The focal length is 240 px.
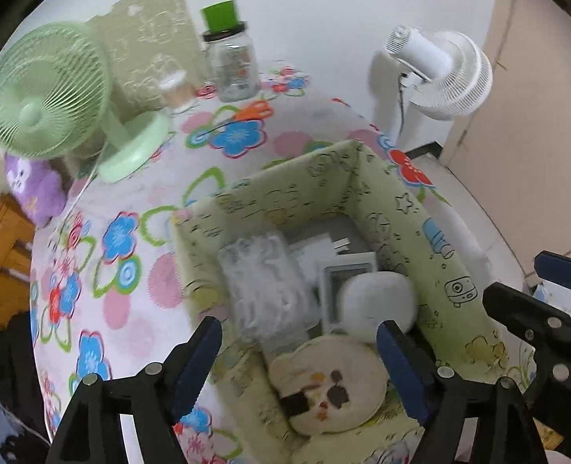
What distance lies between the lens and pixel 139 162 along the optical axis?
1.113 ft

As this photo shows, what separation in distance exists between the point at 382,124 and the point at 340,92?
0.287m

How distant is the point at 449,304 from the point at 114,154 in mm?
504

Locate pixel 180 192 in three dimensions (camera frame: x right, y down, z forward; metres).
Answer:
(-0.139, -0.054, 0.296)

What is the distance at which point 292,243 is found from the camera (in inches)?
8.69

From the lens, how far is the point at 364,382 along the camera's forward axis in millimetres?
130

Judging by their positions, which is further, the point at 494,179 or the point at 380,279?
the point at 494,179

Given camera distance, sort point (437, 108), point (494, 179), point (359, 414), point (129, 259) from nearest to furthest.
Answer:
point (359, 414)
point (129, 259)
point (437, 108)
point (494, 179)

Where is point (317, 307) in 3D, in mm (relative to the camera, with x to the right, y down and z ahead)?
(22, 51, 160)

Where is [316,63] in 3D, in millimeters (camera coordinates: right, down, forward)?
(71, -438, 510)

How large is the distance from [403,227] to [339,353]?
9.4 centimetres

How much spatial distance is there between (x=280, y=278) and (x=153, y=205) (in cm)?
22.9

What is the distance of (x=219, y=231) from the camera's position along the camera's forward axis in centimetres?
18.1

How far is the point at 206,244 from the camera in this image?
0.183 m

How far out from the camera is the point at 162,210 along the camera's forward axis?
0.943 feet

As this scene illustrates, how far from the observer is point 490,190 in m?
0.892

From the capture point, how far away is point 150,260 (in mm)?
256

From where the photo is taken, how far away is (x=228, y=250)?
0.188 meters

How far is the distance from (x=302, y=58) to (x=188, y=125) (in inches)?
13.36

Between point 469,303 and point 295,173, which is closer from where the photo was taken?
point 469,303

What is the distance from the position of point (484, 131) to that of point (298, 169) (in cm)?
117.1

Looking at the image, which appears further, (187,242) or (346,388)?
(187,242)

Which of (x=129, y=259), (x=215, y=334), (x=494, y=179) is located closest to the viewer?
(x=215, y=334)
